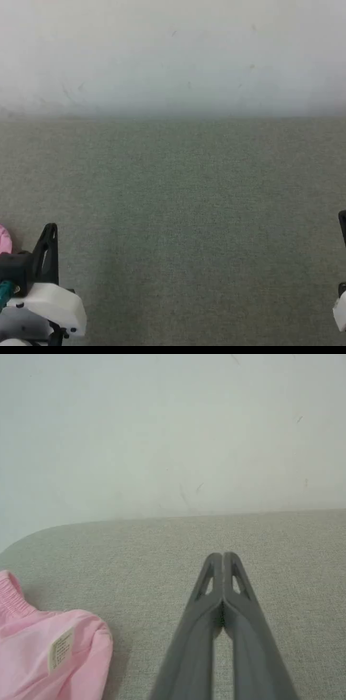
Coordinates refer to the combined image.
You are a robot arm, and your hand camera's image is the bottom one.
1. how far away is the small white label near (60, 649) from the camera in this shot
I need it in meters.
0.216 m
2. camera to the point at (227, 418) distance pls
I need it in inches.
18.5 in
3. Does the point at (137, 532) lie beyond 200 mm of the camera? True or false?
True
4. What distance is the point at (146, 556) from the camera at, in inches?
14.3 in
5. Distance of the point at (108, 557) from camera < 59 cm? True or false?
True
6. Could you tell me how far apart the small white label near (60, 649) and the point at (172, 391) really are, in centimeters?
42.0 cm
